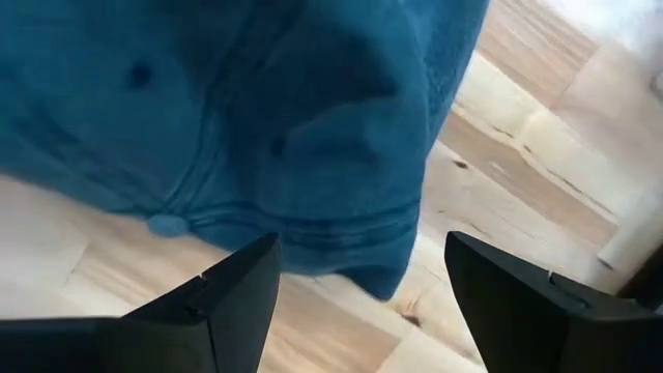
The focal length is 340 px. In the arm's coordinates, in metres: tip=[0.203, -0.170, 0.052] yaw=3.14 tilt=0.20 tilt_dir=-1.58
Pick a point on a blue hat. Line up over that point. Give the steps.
Blue hat: at (259, 124)
Where the gripper would land: (365, 228)
Error right in the picture ≈ -0.041 m
Error up in the picture ≈ 0.038 m
Picture right, in the arm's axes = (cos(yaw), sin(yaw)) = (cos(3.14), sin(3.14)) = (-1.000, 0.002)
Picture up, in the arm's axes = (-sin(yaw), cos(yaw)) = (-0.002, -1.000)
Move = error right × picture right + error up × picture up = -0.041 × (-1.000, 0.002) + 0.038 × (-0.002, -1.000) = (0.041, -0.038) m
New position = tip + move = (0.203, -0.170) + (0.041, -0.038) = (0.244, -0.208) m
Length of the move = √(0.041² + (-0.038)²) = 0.056 m
Lined up to begin with (within 0.02 m)? 0.056 ≥ 0.02, so no
